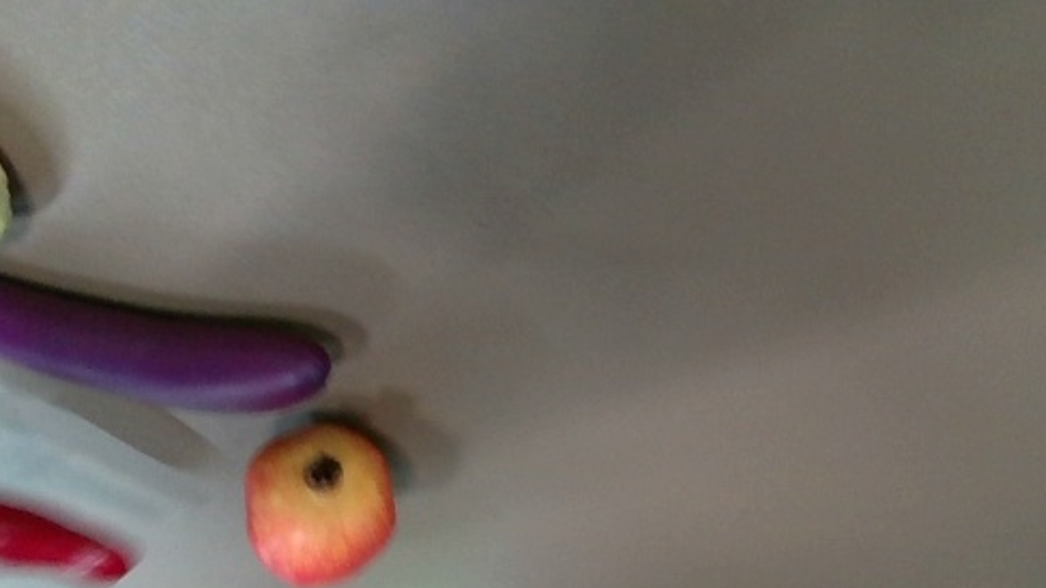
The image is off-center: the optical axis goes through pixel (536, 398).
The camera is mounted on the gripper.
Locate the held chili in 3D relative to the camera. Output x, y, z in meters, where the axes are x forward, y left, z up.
(0.497, 0.312, -0.083)
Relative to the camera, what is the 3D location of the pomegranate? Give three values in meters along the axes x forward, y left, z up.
(0.377, 0.097, -0.048)
